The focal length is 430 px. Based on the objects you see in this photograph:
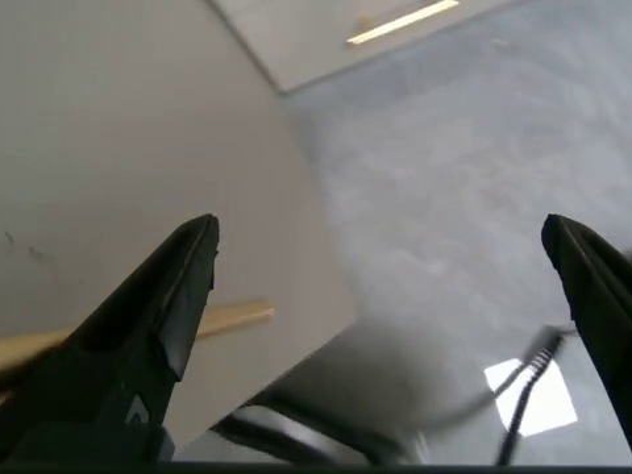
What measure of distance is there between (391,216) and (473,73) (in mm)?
306

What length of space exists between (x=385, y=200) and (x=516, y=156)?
25.2cm

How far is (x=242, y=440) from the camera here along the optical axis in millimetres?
541

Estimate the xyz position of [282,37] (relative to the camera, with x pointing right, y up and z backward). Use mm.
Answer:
(-43, 264, -571)

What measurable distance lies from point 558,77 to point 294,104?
0.492 m

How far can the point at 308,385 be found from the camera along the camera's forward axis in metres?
0.810

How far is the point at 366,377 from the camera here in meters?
0.788

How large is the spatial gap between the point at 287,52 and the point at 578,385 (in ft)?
2.385

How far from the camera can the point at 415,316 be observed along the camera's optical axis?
775mm

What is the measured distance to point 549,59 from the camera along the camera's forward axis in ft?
2.437

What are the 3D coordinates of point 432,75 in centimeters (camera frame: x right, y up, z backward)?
(21.9, 30.3, -78.8)

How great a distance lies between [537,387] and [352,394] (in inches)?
13.10

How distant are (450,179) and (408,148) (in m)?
0.098

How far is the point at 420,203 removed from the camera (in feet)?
2.564

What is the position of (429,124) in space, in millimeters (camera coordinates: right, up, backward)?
(213, 211, -785)

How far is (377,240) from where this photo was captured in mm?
794

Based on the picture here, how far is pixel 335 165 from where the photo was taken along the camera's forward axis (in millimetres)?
820

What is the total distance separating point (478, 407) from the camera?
0.747m
